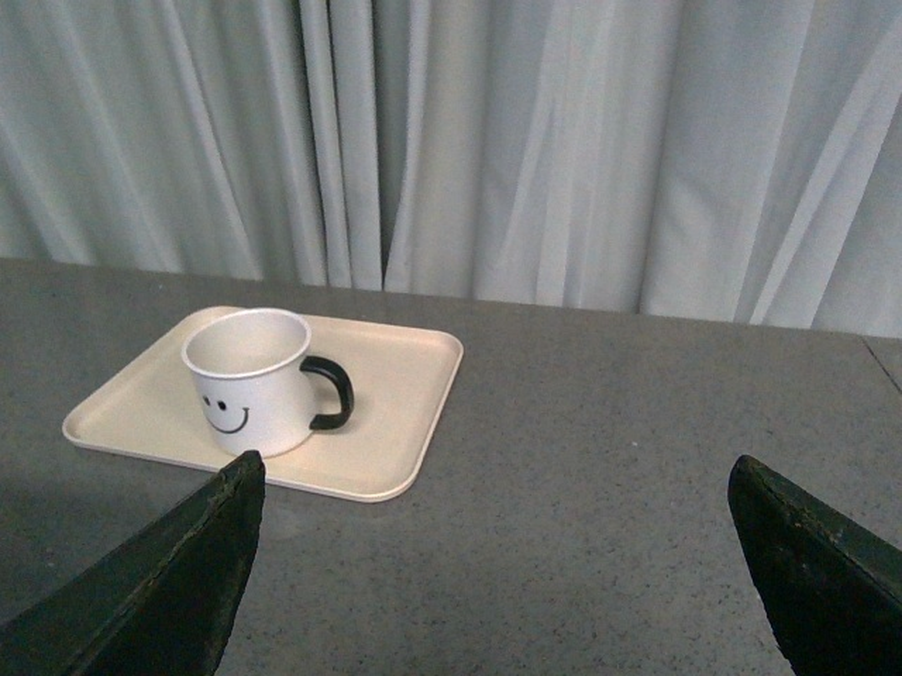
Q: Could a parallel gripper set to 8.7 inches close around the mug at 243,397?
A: yes
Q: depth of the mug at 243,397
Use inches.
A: 16 inches
